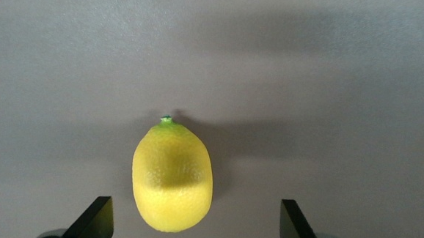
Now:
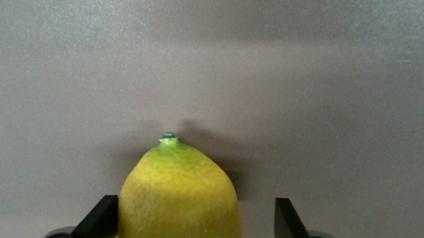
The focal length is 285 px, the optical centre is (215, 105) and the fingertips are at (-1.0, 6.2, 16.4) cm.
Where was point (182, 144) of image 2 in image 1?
[174, 122]
